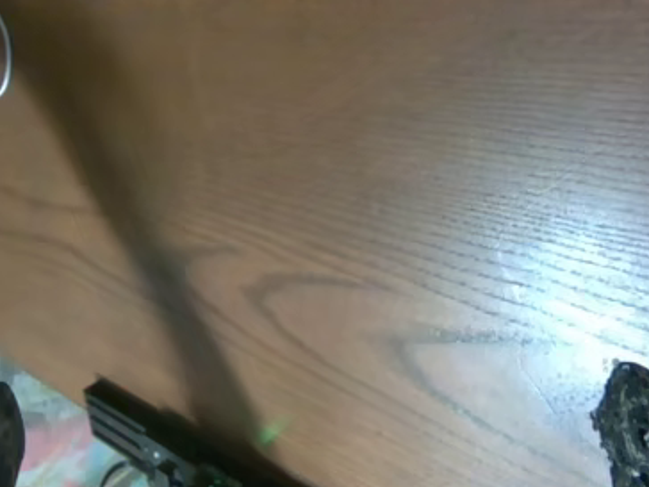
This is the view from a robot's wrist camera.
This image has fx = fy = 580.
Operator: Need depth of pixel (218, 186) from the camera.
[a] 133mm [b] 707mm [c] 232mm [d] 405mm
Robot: d
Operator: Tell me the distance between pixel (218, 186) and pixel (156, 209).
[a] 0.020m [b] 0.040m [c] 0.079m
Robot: c
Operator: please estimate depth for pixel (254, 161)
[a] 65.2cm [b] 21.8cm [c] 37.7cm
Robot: c
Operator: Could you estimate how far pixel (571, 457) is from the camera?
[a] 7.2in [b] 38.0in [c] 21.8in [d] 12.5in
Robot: d
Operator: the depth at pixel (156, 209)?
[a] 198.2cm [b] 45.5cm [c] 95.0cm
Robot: b
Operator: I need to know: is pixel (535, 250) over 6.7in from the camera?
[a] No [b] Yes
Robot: b
